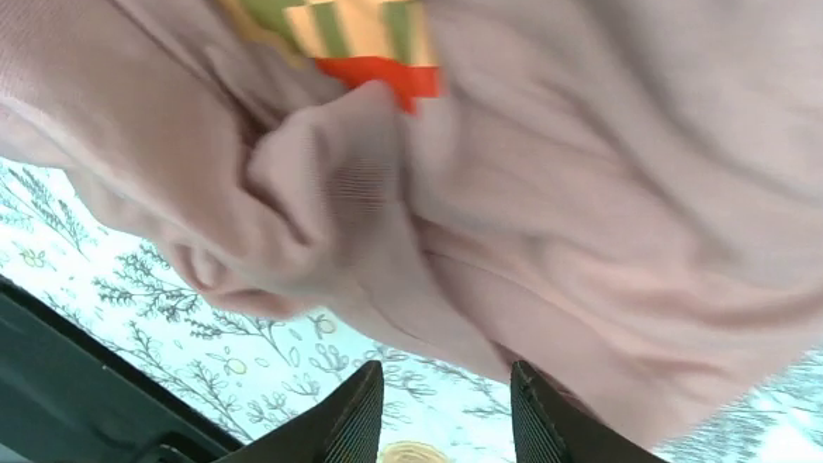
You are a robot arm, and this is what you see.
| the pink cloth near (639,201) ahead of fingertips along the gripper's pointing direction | 5.9 centimetres |
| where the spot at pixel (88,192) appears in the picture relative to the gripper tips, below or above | above |
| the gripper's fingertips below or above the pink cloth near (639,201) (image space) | below |
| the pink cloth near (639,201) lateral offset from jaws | 6.2 centimetres right |
